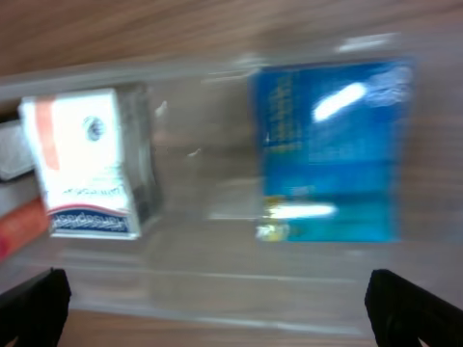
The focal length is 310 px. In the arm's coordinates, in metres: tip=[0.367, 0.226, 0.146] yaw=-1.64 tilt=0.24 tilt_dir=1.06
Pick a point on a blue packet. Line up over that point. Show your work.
Blue packet: pixel (330, 107)
Going straight down, the gripper lands at: (257, 155)
Error right in the picture ~ 0.042 m
Error up in the picture ~ 0.042 m
Picture right, in the arm's axes = (cos(yaw), sin(yaw)) = (cos(-1.64), sin(-1.64)) = (-0.069, -0.998)
Picture up, in the arm's axes = (-sin(yaw), cos(yaw)) = (0.998, -0.069)
Move = error right * picture right + error up * picture up = 0.042 * (-0.069, -0.998) + 0.042 * (0.998, -0.069) = (0.039, -0.045) m
New position = tip + move = (0.367, 0.226) + (0.039, -0.045) = (0.406, 0.181) m
Distance to move = sqrt(0.039**2 + (-0.045)**2) = 0.060 m
Lined up before the move (within 0.02 m)? 0.060 >= 0.02, so no
